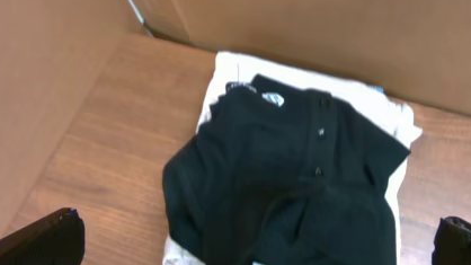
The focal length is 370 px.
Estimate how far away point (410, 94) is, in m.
0.52
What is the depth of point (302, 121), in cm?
37.2
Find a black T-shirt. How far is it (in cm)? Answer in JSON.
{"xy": [295, 201], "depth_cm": 33.5}
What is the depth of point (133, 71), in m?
0.60
